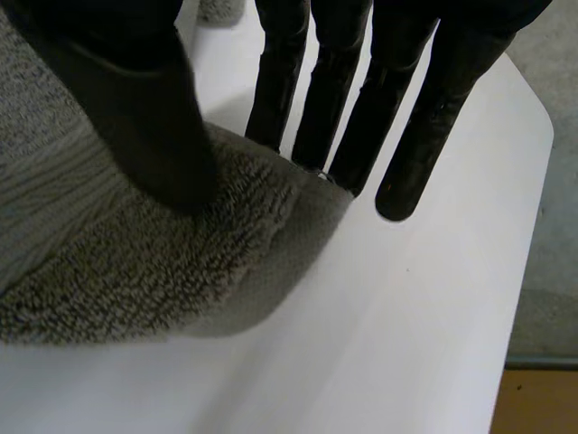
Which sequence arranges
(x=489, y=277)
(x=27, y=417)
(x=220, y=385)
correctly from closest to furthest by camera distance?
(x=27, y=417)
(x=220, y=385)
(x=489, y=277)

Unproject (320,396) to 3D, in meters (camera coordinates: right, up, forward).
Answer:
(0.018, -0.098, 0.191)

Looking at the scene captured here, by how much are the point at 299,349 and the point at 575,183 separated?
25.28 inches

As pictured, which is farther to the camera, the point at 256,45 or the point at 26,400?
the point at 256,45

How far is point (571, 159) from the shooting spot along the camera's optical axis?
578mm

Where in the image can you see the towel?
(135, 272)

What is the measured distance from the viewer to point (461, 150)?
1.141 ft

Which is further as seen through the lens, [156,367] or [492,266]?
[492,266]

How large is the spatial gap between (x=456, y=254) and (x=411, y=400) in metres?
0.124

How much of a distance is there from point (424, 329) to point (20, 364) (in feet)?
0.752

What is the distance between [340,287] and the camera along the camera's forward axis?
215mm

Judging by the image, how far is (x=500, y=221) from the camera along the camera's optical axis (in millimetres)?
353

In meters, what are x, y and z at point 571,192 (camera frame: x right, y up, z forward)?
(0.492, 0.038, 0.607)

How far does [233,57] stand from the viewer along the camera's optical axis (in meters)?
0.226

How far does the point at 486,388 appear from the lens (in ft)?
0.898

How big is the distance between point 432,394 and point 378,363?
0.055 m

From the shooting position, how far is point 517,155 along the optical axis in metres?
0.428

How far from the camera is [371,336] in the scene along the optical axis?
0.723 ft
